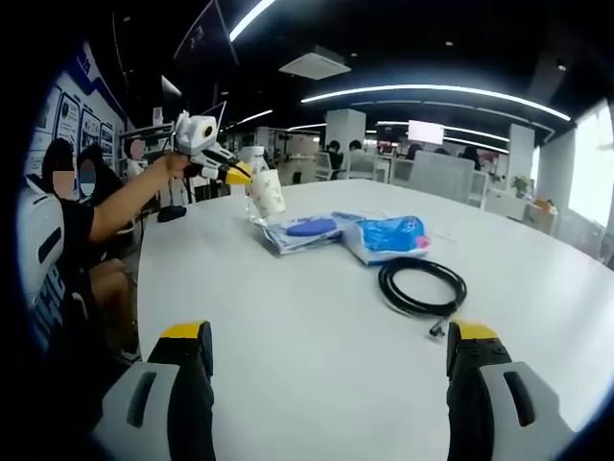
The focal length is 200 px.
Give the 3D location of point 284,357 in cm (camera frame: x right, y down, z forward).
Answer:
(-3.9, 11.8, 16.7)

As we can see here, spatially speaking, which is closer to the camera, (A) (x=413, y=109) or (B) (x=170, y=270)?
(B) (x=170, y=270)

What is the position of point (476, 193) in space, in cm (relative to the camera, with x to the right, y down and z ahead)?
(187.4, -51.0, 198.6)

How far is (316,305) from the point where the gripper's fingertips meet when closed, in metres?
0.118

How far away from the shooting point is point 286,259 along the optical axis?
13.16 inches

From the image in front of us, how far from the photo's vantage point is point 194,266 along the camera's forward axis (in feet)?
0.955

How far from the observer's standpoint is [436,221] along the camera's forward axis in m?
0.559

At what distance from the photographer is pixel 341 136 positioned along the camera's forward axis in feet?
17.081

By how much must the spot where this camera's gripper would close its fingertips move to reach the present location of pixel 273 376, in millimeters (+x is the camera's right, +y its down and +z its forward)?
(-57, 71, 18)

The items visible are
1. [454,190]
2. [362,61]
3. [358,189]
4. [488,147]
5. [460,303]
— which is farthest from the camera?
[488,147]

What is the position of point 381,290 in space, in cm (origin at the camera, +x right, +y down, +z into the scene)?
(7.6, 7.5, 26.0)

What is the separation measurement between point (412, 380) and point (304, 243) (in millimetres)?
278

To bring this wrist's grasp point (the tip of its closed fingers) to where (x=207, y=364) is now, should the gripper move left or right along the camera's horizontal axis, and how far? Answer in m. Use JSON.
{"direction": "left", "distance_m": 0.068}

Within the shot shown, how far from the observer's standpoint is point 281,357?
166 millimetres

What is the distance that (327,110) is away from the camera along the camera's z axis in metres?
5.043

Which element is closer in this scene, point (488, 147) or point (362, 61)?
point (362, 61)

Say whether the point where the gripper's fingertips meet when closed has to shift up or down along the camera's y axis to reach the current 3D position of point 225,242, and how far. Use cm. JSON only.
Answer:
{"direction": "up", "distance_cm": 3.9}

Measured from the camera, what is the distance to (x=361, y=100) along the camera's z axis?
4.630 m

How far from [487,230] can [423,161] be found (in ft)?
3.120

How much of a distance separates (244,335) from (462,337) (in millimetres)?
198

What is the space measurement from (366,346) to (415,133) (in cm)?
373.1

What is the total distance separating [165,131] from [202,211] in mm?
4913

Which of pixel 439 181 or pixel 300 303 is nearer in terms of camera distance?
pixel 300 303

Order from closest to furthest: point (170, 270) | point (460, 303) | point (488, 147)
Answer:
1. point (460, 303)
2. point (170, 270)
3. point (488, 147)

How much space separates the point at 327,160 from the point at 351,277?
11.776 feet

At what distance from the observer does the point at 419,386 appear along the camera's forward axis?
13.2 cm

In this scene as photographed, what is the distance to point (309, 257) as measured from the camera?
13.57 inches
